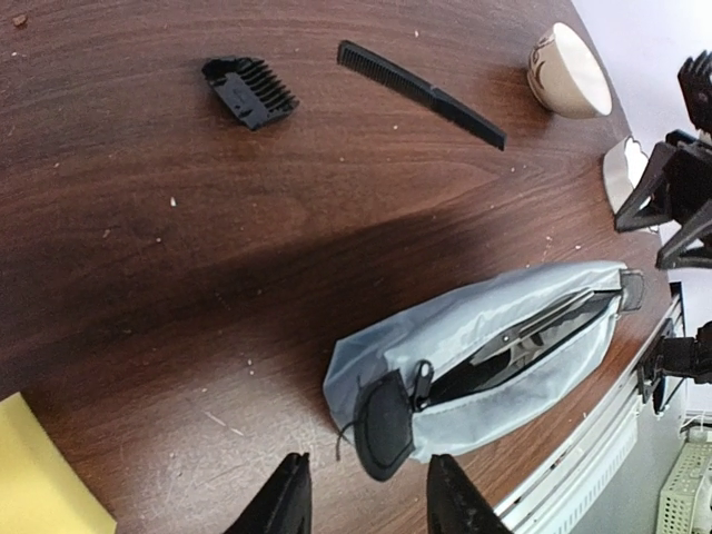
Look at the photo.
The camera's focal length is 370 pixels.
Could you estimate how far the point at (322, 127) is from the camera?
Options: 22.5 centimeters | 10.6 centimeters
22.5 centimeters

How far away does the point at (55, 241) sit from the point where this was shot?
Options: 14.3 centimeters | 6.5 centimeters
14.3 centimeters

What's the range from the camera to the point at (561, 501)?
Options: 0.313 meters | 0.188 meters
0.313 meters

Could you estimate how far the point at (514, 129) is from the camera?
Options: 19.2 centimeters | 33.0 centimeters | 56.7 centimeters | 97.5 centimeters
33.0 centimeters

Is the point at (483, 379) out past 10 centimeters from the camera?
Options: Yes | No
Yes

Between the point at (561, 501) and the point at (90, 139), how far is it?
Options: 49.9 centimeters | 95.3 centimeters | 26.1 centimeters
49.9 centimeters

